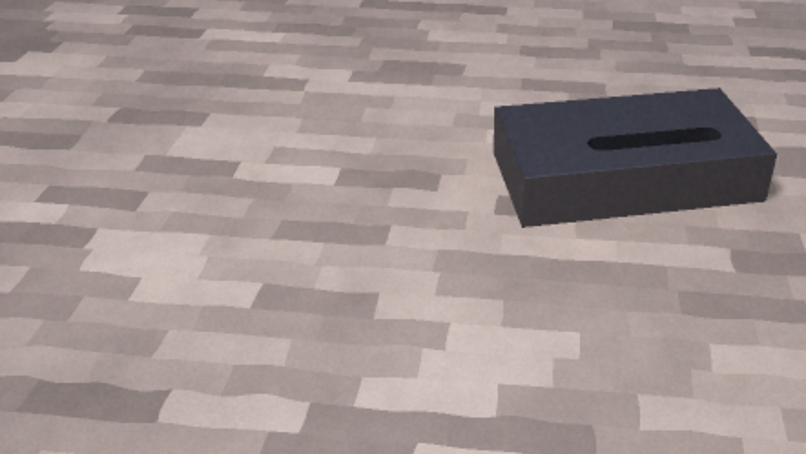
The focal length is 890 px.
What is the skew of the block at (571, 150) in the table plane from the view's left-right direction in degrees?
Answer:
7 deg.
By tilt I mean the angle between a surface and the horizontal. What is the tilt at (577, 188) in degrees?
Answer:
90 deg.
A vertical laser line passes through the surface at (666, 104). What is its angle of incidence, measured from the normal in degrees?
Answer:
0 deg.
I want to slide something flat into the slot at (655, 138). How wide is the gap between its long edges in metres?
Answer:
0.011 m.
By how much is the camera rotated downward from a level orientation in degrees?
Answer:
37 deg.
